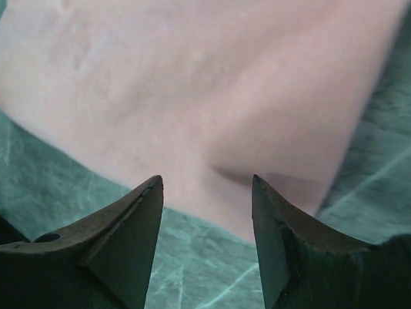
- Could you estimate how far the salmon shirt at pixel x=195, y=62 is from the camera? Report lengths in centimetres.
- Approximately 14.7 cm.
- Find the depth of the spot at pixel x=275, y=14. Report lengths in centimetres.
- Roughly 12.4 cm.
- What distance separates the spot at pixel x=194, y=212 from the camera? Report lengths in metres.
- 0.192 m from the camera.
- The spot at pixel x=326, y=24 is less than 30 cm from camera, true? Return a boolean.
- True
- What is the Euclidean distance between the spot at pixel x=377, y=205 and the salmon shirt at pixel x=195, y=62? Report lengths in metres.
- Approximately 0.117 m.
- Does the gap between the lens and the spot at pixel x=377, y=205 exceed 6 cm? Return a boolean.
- True
